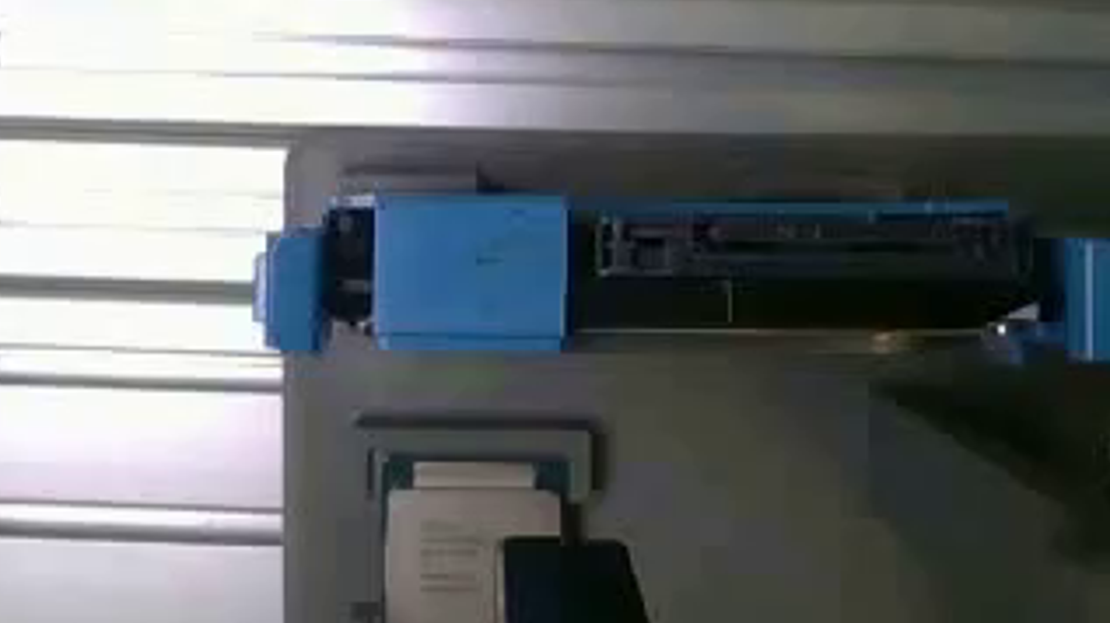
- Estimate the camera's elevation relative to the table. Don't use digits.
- fourteen inches
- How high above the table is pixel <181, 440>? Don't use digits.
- zero inches
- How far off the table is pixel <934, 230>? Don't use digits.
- six inches
